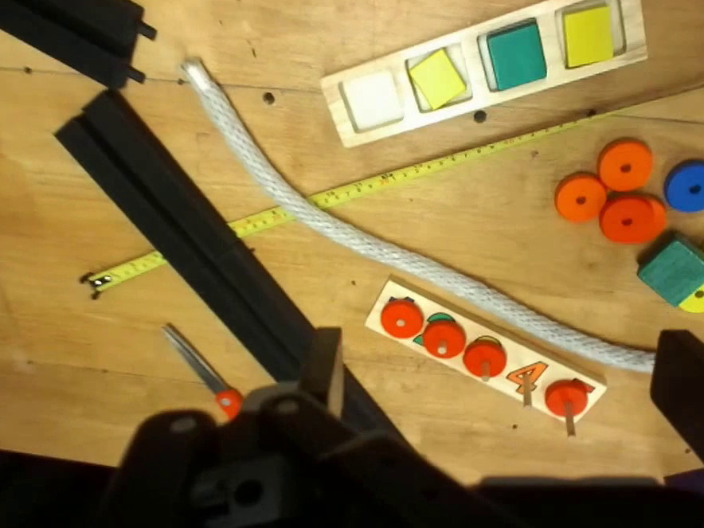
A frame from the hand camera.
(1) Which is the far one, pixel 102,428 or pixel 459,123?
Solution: It would be pixel 102,428.
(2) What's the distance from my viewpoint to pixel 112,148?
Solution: Estimated at 48.9 centimeters.
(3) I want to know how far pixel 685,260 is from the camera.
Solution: Depth: 40.6 centimeters.
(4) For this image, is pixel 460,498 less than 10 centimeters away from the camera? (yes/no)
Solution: Yes
